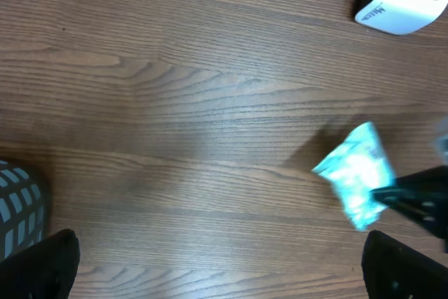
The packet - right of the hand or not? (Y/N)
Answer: Y
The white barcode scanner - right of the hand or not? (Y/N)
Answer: Y
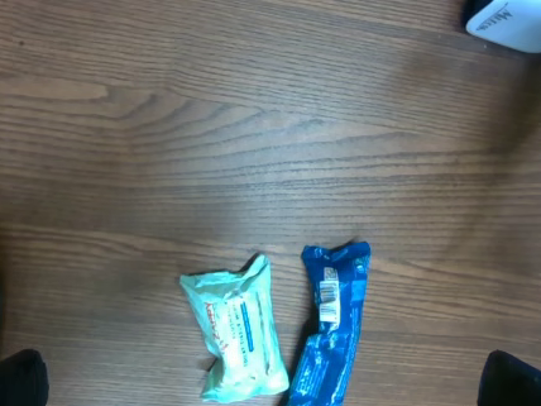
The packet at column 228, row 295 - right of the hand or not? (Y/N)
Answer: N
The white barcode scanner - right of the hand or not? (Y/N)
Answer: Y
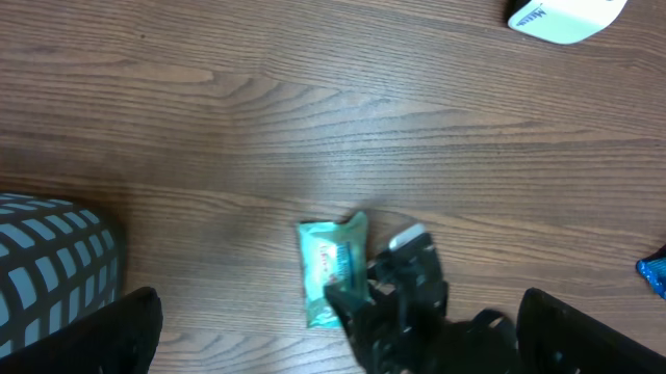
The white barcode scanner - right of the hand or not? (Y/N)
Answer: Y
